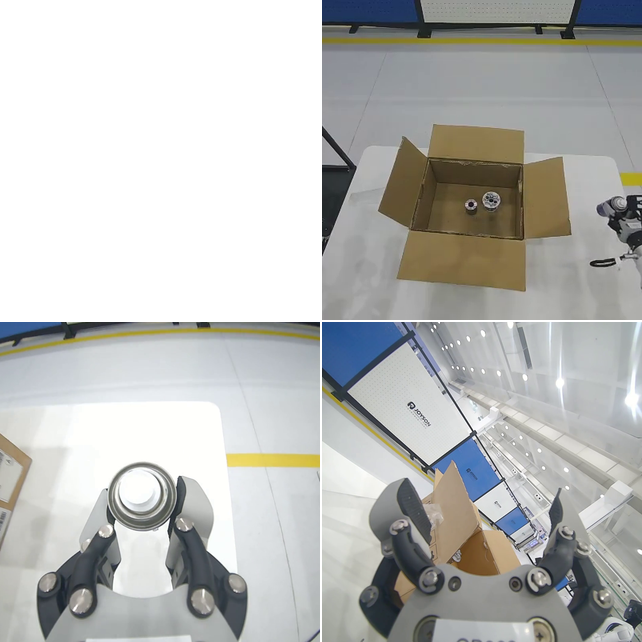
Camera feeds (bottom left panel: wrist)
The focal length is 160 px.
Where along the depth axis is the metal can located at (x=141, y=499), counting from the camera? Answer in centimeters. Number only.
8.5

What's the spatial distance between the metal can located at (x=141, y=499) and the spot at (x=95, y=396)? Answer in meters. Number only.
1.464

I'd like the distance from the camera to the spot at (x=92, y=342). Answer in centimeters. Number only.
161.4

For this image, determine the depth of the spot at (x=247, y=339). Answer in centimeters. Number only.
158.8

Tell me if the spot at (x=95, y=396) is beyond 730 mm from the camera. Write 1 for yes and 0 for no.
1

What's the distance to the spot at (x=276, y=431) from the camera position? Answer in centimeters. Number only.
109.0

